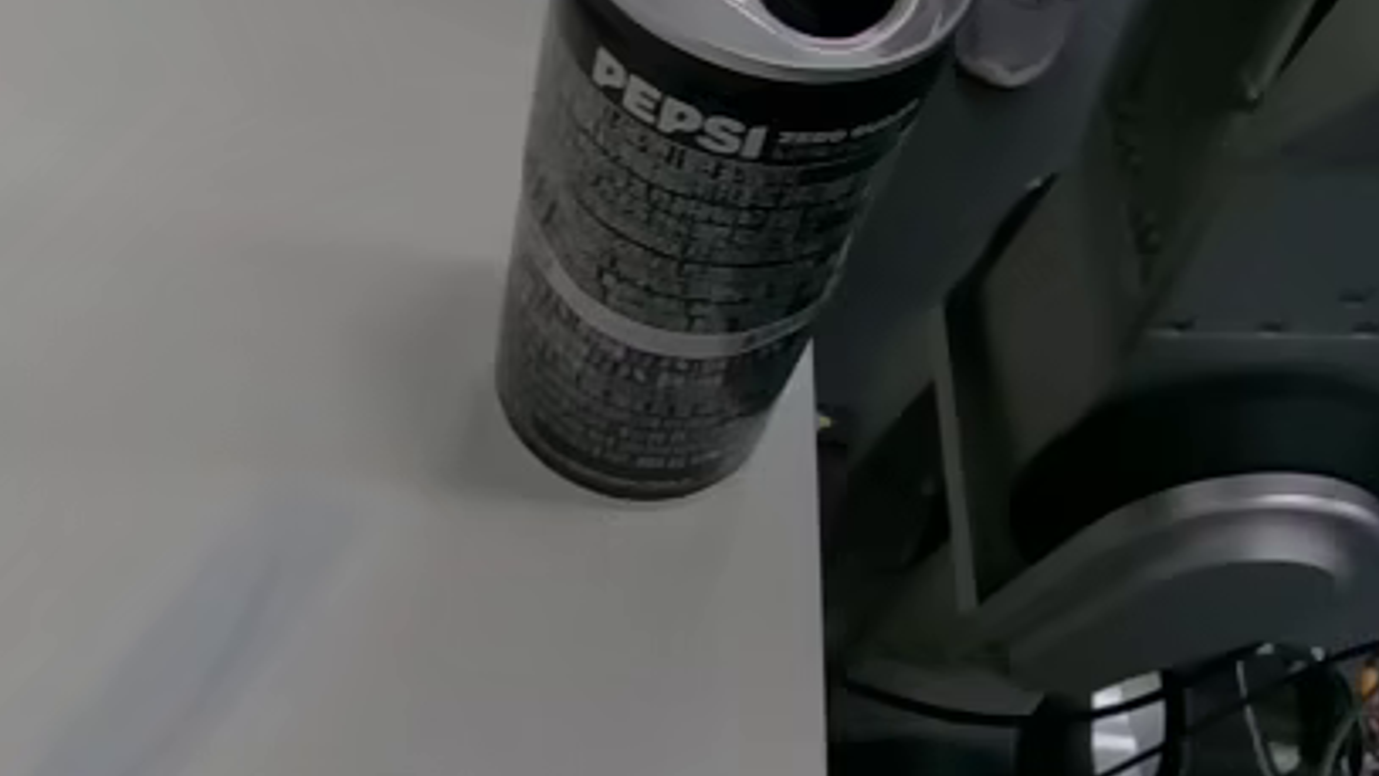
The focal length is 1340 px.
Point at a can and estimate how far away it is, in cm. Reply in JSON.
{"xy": [730, 45], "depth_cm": 15.5}
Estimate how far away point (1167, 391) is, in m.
0.45
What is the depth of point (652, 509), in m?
0.24
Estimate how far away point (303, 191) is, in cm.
26.6
